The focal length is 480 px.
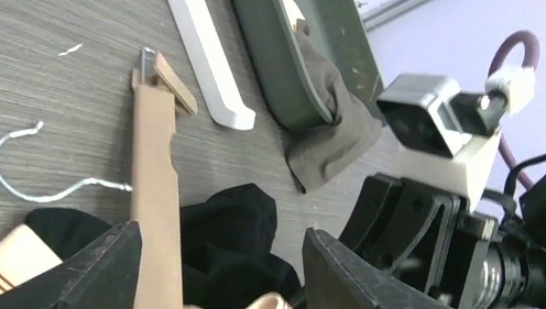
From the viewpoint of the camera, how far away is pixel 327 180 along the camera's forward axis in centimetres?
53.1

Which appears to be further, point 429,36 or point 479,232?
point 429,36

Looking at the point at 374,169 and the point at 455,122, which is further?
the point at 374,169

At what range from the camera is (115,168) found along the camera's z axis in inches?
12.27

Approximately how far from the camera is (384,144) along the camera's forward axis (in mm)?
815

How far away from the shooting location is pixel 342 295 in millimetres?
97

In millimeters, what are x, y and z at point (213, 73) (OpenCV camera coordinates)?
(-53, -71, 417)

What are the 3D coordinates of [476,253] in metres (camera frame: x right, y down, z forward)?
(0.103, 0.051, 0.250)

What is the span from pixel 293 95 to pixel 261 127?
0.045 m

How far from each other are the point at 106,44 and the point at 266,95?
7.93 inches

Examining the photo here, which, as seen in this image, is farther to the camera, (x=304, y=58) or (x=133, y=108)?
(x=304, y=58)

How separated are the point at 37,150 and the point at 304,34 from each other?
0.422 meters

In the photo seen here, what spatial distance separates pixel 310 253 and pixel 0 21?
0.823 ft

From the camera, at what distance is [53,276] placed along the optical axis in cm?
9.3

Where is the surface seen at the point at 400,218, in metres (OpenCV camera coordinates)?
(0.066, 0.034, 0.257)

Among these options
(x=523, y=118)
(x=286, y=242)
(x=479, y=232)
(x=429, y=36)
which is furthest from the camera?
(x=429, y=36)

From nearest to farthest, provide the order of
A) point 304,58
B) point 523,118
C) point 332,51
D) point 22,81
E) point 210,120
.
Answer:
point 22,81
point 210,120
point 304,58
point 332,51
point 523,118

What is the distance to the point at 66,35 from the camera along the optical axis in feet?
1.032

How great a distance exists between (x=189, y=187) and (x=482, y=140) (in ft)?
0.682

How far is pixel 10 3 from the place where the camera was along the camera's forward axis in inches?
11.22

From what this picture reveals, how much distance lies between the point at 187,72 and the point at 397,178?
218 mm

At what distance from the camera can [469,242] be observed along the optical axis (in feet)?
0.822

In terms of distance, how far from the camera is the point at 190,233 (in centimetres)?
31.1
